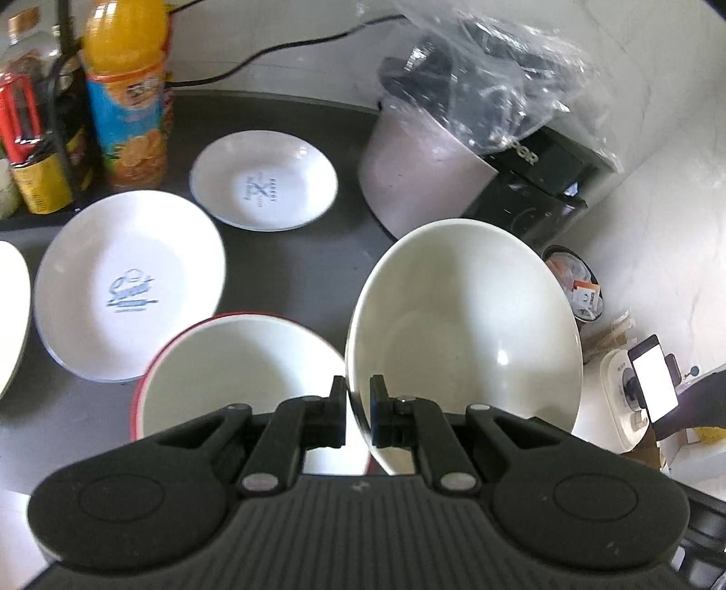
### How far does the large white bowl at column 467, row 317 lie from the point of view of this shot?
19.8 cm.

### How much distance separates the camera from the red-sided bowl at column 240, row 363?
25.0 cm.

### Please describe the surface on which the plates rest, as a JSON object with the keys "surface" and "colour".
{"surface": "counter", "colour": "dark grey"}

### Work out how far the dark counter at column 281, row 254 is from the camera's viewpoint.
35.9 cm.

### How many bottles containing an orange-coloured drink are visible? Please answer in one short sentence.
There is one such bottle visible.

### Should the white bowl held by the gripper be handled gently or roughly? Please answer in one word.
Gently

### Camera distance of the point at column 144, row 338?
26.5 cm.

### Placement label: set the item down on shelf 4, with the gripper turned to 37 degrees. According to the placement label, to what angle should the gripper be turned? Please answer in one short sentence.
The gripper should be turned to 37 degrees.

